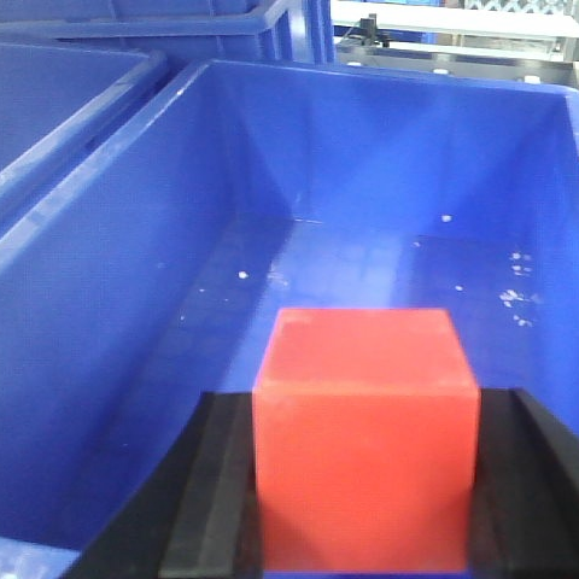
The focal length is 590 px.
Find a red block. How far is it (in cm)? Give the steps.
Position in the image: (367, 392)
Endpoints: (254, 440), (475, 442)
Size in pixels = √((475 − 254)² + (442 − 440)²) = 221 px
Real size ≈ 3.2 cm
Distance from the camera = focal length × real size ÷ size in pixels = 590 × 3.2 ÷ 221 = 8.5 cm
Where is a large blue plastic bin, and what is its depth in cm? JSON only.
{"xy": [187, 29], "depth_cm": 55.4}
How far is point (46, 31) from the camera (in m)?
0.576
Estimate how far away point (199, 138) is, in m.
0.532
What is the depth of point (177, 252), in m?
0.513
